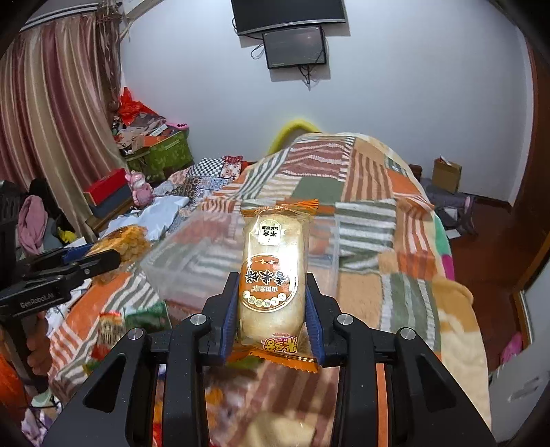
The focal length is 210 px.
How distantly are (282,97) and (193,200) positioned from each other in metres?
0.970

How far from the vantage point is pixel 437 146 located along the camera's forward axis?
112.0 cm

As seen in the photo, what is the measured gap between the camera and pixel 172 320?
26.6cm

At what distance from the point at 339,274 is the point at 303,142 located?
1.632ft

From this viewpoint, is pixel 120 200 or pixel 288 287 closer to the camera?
pixel 288 287

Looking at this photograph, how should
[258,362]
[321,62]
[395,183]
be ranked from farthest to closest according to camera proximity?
1. [321,62]
2. [395,183]
3. [258,362]

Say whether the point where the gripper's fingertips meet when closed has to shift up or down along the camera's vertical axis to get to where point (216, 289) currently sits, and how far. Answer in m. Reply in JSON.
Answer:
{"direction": "down", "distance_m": 0.034}

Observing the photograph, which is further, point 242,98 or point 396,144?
point 242,98

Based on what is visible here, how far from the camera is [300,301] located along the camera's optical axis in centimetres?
9.8

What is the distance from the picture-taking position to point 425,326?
0.648ft

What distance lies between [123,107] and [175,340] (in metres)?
2.323

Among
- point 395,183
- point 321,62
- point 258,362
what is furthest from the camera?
point 321,62

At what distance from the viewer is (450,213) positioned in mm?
1009

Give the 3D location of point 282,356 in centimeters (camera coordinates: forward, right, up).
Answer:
(8.9, 0.7, -6.1)

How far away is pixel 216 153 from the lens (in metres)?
1.773

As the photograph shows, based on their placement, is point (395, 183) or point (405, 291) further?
point (395, 183)

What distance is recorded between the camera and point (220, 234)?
0.443 meters

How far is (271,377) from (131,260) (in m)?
0.193

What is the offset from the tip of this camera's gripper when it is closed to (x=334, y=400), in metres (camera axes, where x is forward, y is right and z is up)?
(0.026, 0.066, -0.139)

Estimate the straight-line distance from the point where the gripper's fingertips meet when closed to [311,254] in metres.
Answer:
0.239

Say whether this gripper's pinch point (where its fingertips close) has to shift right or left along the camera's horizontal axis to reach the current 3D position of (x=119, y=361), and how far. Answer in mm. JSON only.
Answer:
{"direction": "left", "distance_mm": 51}

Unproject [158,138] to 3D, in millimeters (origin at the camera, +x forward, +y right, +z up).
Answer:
(1410, -871, 707)

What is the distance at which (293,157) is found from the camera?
61.8 cm

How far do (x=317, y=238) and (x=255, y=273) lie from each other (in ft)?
0.939

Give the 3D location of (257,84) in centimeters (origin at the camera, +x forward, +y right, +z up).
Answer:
(128.9, -8.1, 104.2)

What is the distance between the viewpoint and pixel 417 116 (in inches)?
41.57

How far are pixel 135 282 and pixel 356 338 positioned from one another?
1.310ft
